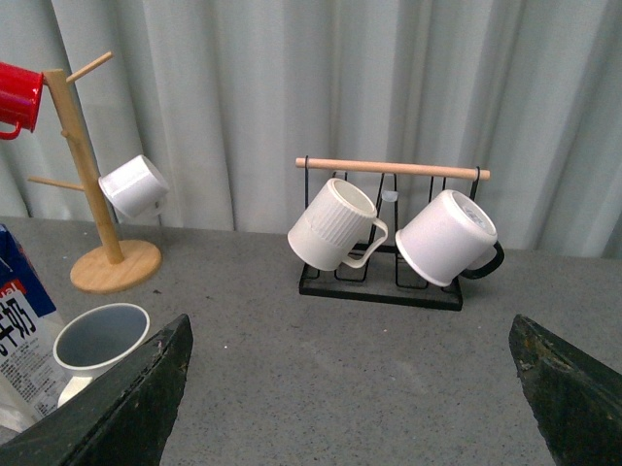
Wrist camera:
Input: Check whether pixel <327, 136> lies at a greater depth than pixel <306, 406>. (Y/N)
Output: Y
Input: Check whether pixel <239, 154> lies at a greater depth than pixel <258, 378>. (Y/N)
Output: Y
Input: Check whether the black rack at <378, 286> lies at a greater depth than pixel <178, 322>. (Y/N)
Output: Y
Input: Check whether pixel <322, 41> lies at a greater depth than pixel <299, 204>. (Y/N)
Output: N
